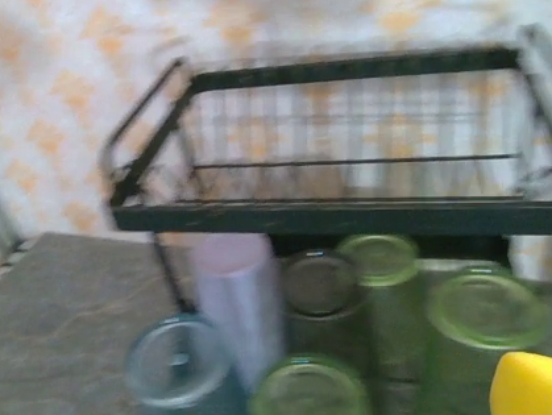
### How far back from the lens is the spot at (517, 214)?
10.0 in

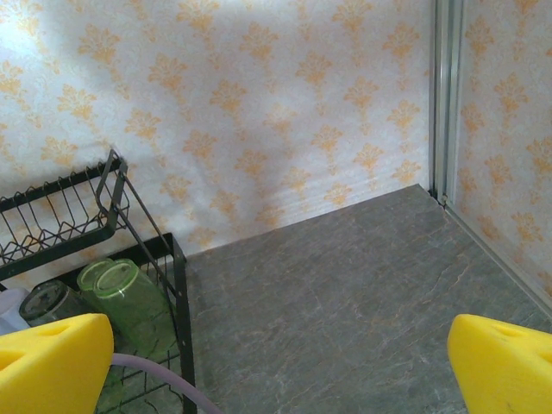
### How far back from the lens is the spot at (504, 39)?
16.7 in

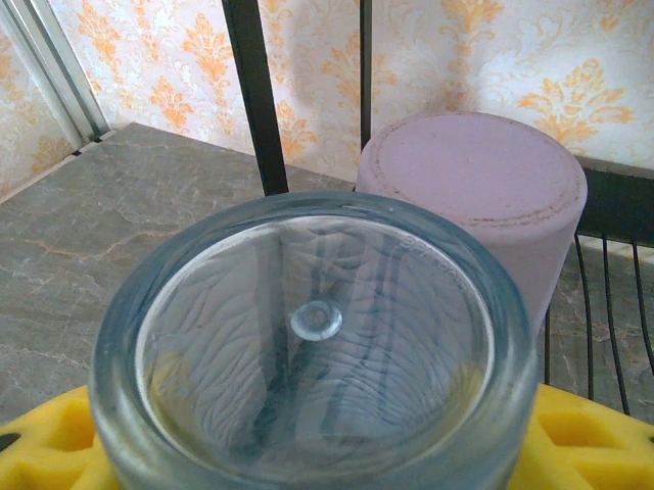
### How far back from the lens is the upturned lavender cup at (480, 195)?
3.9 in

